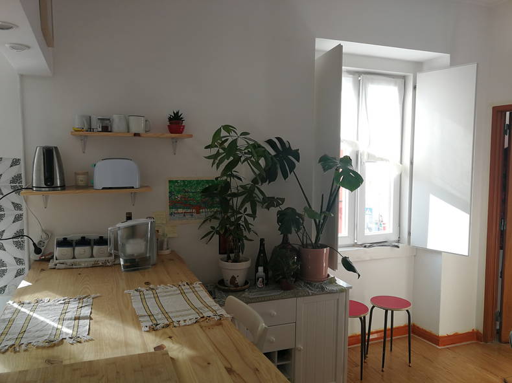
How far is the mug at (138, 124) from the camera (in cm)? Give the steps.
Edge pixels: (127, 124), (150, 124)
Real size ≈ 11.9 cm
Apparent size = 150 - 127 = 23 px
Focal length ≈ 400 px
Depth = focal length × real size / apparent size = 400 × 11.9 / 23 = 207.0 cm
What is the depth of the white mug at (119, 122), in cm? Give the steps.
Edge pixels: (119, 114), (119, 132)
Real size ≈ 9.8 cm
Apparent size = 132 - 114 = 18 px
Depth = focal length × real size / apparent size = 400 × 9.8 / 18 = 217.8 cm
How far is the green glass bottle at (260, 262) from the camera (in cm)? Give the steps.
Edge pixels: (261, 238), (261, 286)
Real size ≈ 29.8 cm
Apparent size = 286 - 238 = 48 px
Depth = focal length × real size / apparent size = 400 × 29.8 / 48 = 248.3 cm
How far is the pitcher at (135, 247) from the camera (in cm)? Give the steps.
Edge pixels: (132, 219), (132, 270)
Real size ≈ 25.3 cm
Apparent size = 270 - 219 = 51 px
Depth = focal length × real size / apparent size = 400 × 25.3 / 51 = 198.4 cm
